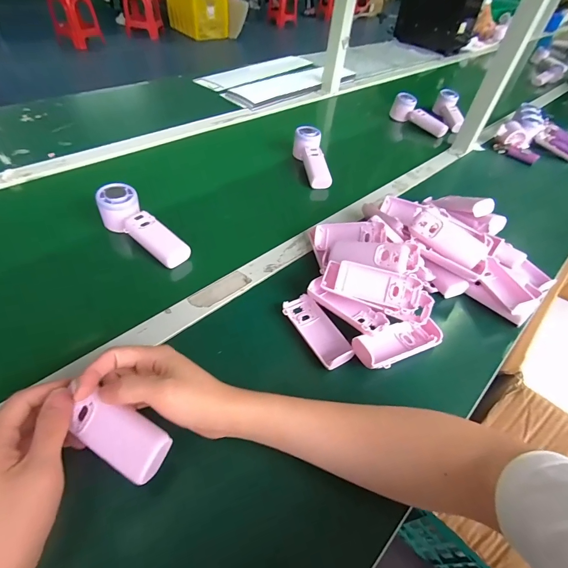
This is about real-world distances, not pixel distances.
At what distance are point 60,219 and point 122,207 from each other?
0.37m

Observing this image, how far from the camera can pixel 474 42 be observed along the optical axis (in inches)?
61.94

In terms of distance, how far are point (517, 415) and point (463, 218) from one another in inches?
12.16

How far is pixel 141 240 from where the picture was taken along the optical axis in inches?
19.01

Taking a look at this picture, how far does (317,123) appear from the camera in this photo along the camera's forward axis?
1.08 metres

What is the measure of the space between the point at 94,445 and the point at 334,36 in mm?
1054

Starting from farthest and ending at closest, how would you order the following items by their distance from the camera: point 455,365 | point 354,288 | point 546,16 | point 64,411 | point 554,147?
point 546,16
point 554,147
point 455,365
point 354,288
point 64,411

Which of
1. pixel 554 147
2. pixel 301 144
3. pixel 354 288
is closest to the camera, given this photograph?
pixel 354 288

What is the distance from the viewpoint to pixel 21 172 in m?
0.59

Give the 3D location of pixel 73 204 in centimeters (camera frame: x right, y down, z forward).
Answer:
(-48.6, -18.2, 77.1)

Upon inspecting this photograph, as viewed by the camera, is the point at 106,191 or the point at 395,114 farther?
the point at 395,114

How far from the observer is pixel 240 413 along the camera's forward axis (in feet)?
0.99

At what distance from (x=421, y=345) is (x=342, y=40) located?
2.919 ft

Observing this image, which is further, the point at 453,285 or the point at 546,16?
the point at 546,16

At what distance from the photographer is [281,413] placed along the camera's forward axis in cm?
30.9

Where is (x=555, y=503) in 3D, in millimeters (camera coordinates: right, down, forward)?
(176, 142, 216)

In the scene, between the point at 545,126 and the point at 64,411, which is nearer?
the point at 64,411

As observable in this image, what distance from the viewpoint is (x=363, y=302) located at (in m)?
0.43

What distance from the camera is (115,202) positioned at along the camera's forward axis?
1.613ft

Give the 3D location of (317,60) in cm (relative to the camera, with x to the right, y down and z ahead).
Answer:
(12.0, -80.1, 119.9)

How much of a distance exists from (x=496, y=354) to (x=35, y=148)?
88.0 centimetres

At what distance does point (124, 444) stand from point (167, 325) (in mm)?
164

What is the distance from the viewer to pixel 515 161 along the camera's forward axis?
0.82 meters
